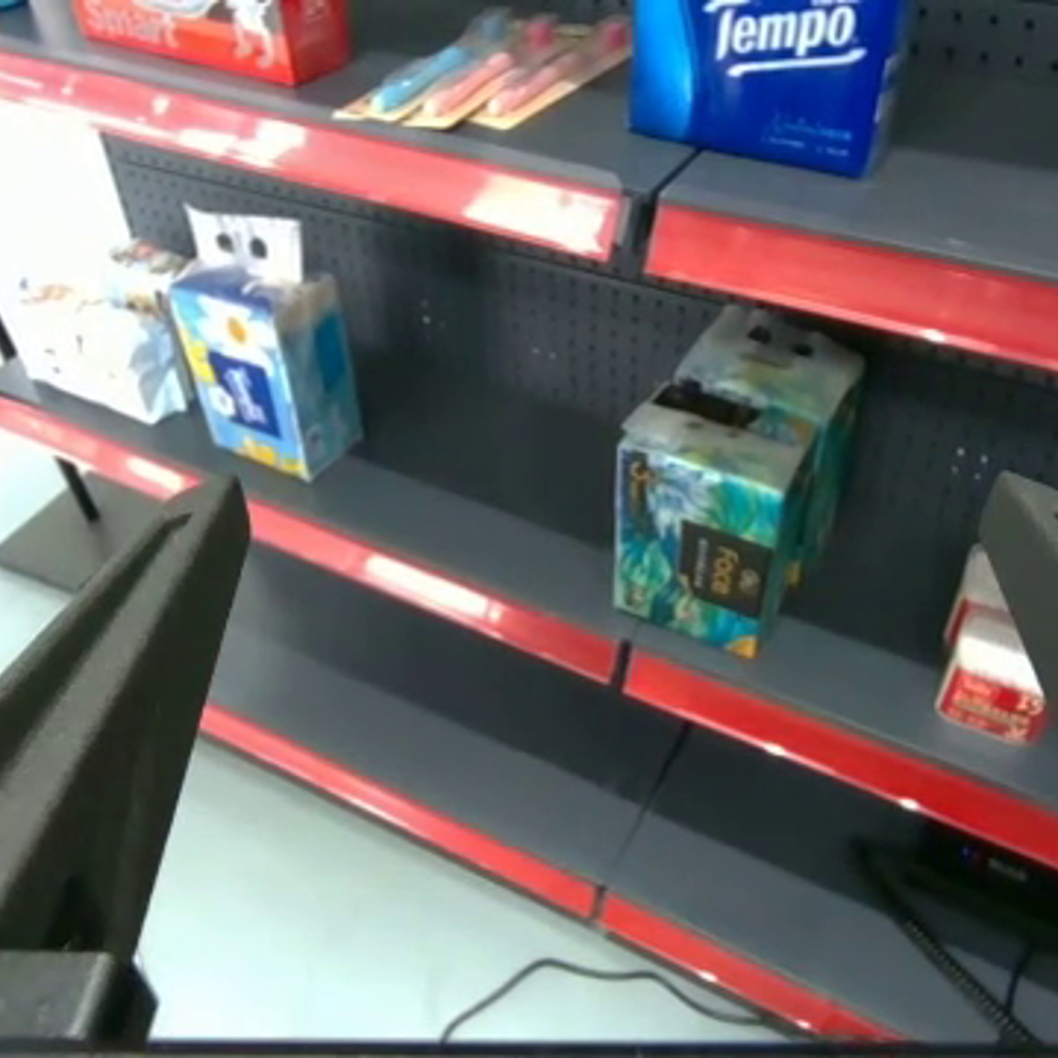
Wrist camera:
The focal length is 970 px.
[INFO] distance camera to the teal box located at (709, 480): 69 centimeters
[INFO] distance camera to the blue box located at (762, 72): 56 centimeters
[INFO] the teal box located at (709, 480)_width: 13 centimeters
